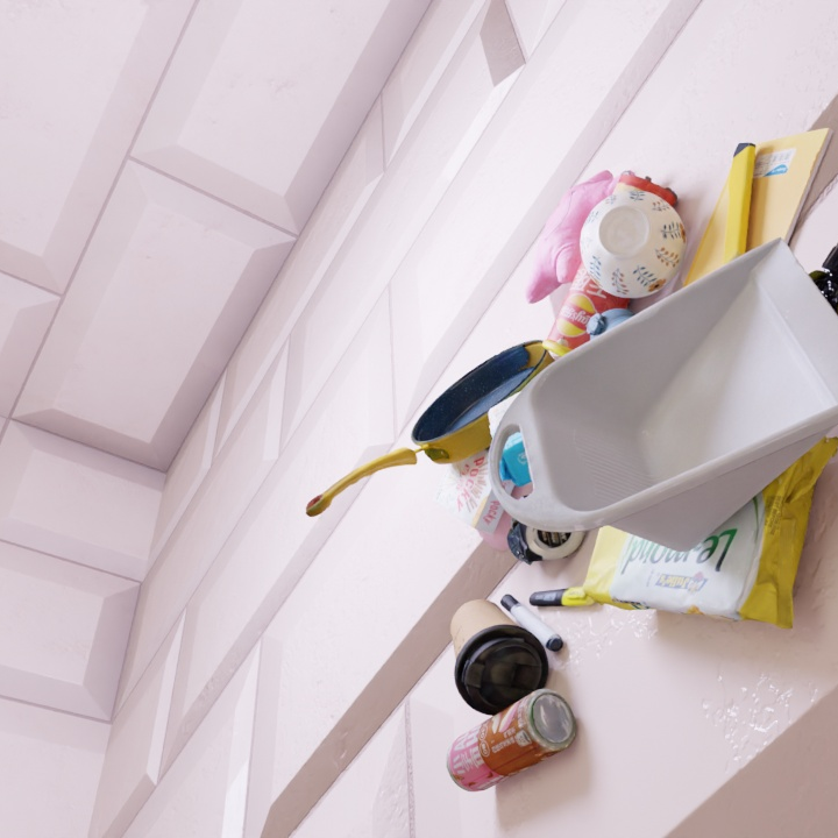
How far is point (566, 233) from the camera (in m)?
1.27
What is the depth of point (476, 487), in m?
1.22
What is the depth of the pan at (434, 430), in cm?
122.8
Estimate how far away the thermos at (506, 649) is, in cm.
107.8
